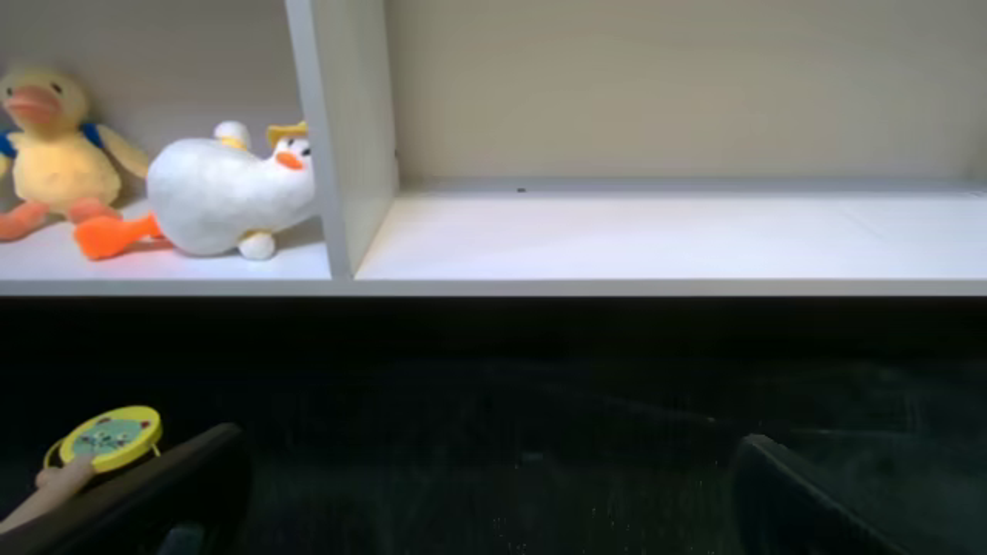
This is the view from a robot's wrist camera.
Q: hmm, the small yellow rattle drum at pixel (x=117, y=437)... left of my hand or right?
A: Left
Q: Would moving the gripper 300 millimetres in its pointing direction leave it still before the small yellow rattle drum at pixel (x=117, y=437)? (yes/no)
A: No
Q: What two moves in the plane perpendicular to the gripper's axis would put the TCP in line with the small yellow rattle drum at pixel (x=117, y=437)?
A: 220 millimetres left and 144 millimetres down
